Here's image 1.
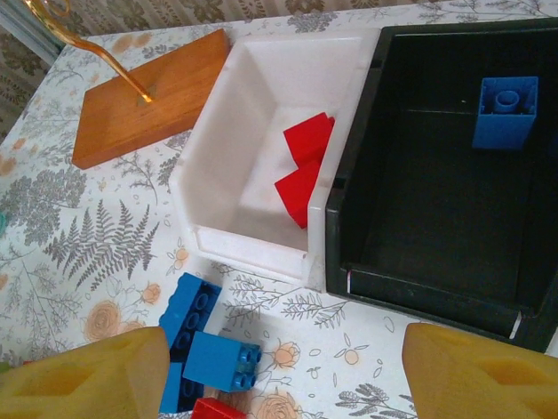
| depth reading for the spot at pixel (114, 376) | 66 millimeters |
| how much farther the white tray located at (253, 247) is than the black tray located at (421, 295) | 48 millimeters |
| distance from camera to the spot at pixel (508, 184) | 239 millimeters |
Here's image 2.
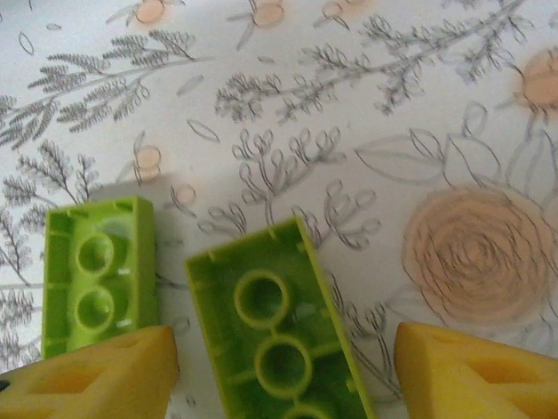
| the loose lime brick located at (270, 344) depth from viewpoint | 93 millimeters |
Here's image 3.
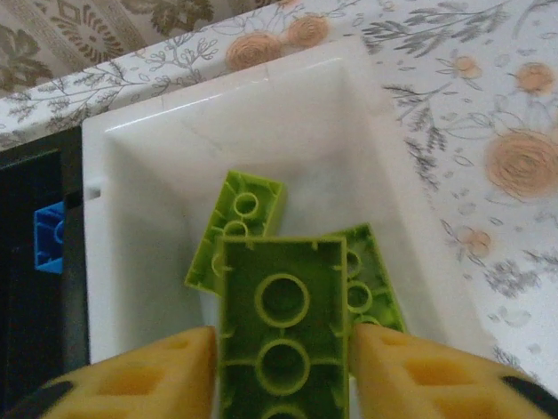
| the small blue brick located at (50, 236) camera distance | 176 millimeters |
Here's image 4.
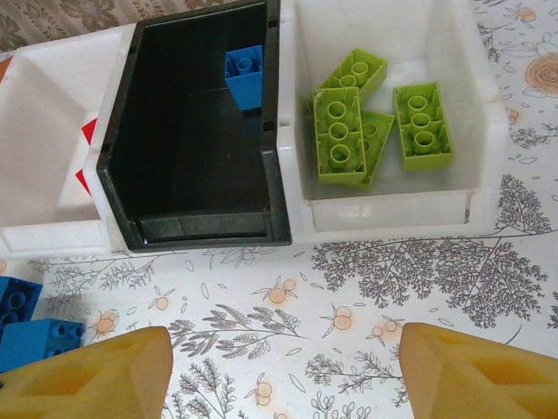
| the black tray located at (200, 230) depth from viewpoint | 238 millimeters |
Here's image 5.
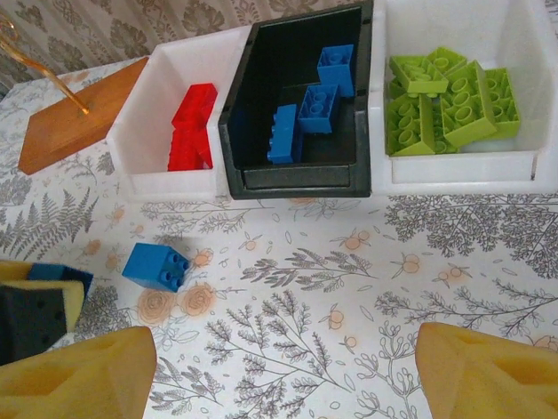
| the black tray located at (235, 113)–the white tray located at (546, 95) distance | 223 millimeters |
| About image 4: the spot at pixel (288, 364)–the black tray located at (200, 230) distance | 105 millimeters |
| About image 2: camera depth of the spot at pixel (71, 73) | 135 millimeters |
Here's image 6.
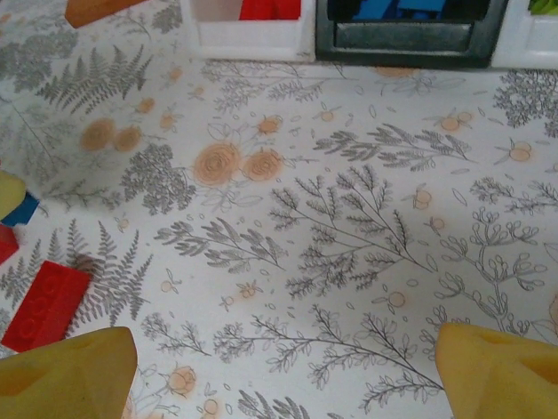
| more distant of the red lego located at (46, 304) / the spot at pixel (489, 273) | the red lego located at (46, 304) |
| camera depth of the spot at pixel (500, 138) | 228 millimeters |
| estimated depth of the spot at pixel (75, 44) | 430 millimeters |
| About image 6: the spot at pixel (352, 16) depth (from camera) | 268 millimeters |
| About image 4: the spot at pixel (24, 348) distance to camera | 238 millimeters |
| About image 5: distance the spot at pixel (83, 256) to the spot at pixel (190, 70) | 241 millimeters |
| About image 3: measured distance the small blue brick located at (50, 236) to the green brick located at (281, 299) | 144 millimeters |
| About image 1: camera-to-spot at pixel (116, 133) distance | 404 millimeters |
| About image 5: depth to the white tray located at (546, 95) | 219 millimeters |
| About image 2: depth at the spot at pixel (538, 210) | 94 millimeters |
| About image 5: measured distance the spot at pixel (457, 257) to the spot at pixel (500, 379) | 208 millimeters |
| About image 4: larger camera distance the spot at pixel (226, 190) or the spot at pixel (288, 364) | the spot at pixel (226, 190) |
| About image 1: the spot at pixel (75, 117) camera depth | 485 millimeters |
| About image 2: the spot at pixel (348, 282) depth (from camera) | 100 millimeters |
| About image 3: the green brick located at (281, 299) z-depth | 93 millimeters |
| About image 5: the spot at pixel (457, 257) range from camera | 249 millimeters |
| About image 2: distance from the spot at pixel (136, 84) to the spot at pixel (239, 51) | 40 millimeters |
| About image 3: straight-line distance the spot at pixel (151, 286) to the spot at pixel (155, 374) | 76 millimeters |
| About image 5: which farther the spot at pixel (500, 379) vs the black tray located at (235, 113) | the black tray located at (235, 113) |
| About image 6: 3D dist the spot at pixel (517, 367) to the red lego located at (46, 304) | 286 millimeters |
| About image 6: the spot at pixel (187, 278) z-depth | 252 millimeters |
